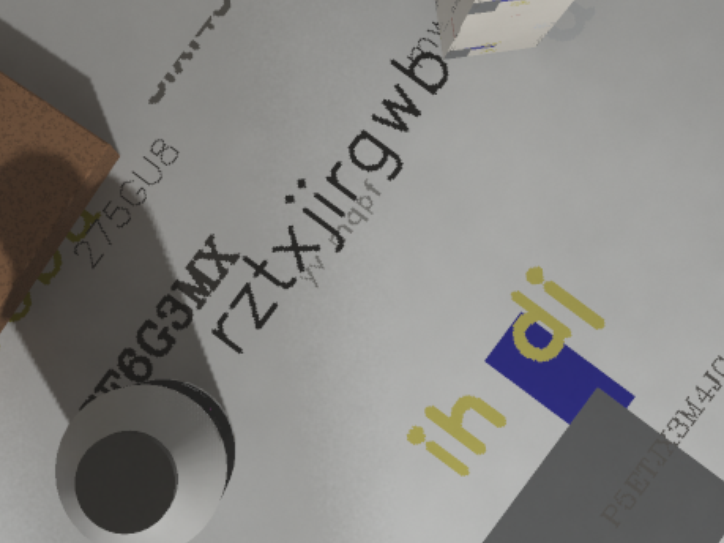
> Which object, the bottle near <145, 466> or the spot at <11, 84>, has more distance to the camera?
It would be the spot at <11, 84>.
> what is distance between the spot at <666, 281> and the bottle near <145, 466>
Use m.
Somewhere around 0.256 metres.
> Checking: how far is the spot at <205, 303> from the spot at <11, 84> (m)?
~0.115 metres
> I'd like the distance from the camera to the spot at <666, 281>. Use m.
0.641 metres.
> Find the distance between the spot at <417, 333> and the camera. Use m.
Depth: 0.636 metres.
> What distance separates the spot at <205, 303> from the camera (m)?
About 0.632 metres from the camera.
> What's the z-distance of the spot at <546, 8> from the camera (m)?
Depth: 0.564 metres.
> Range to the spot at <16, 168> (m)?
It's about 0.593 metres away.
